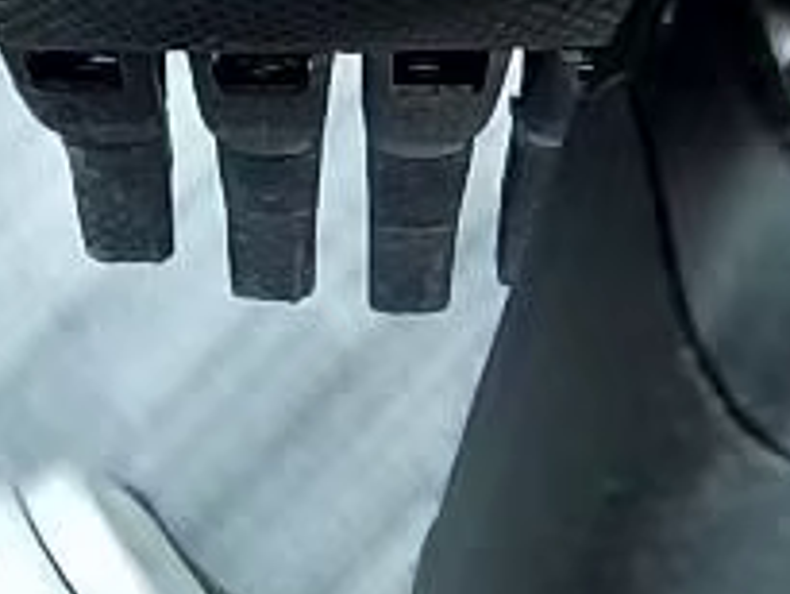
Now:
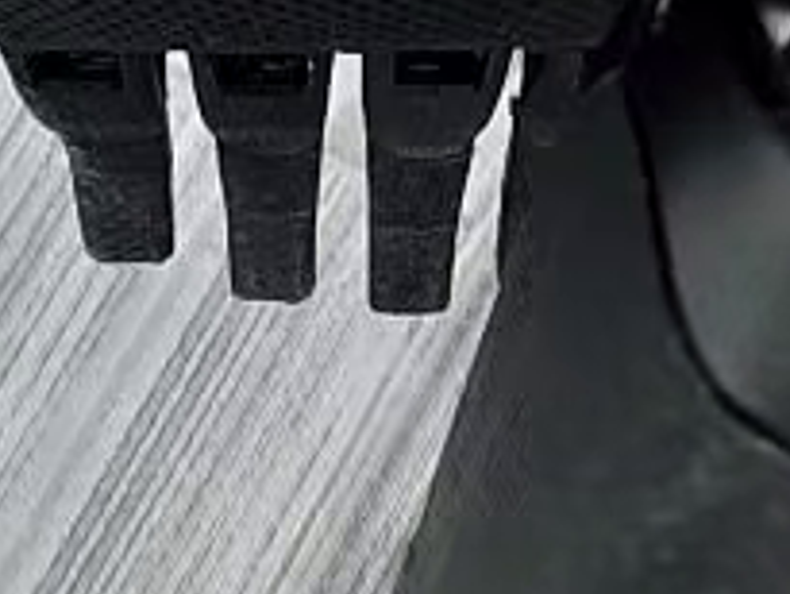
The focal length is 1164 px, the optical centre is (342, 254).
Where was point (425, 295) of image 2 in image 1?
on the gripper
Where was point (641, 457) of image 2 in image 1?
on the gripper
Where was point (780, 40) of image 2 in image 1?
on the gripper
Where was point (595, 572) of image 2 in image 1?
on the gripper
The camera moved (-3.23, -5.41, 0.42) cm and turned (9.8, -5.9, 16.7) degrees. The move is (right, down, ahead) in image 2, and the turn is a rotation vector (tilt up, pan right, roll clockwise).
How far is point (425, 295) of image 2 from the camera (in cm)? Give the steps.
Same point in image 1: it moves with the camera, so can't triangulate
Depth ≈ 17.4 cm
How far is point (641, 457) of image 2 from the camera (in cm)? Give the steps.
Same point in image 1: it moves with the camera, so can't triangulate
Depth ≈ 6.1 cm
